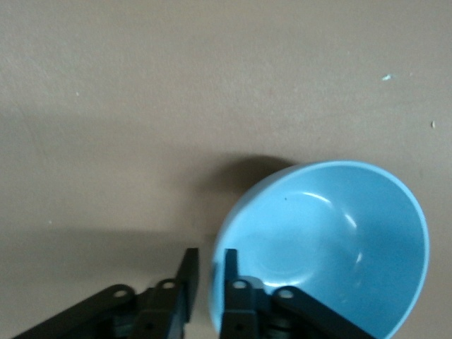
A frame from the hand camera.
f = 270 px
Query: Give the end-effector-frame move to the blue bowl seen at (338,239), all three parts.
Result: 3.4 inches to the right / 0.5 inches up / 1.0 inches forward
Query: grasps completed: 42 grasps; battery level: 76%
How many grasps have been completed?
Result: 42 grasps have been completed.
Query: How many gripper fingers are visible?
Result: Two fingers.
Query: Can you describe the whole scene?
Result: A light blue bowl rests on a plain grey-beige surface, casting a soft shadow. The black fingers of a gripper reach in from the bottom edge, with one of them overlapping the bowl. A few tiny specks are scattered on the surface.
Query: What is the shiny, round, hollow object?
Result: It is a light blue bowl.
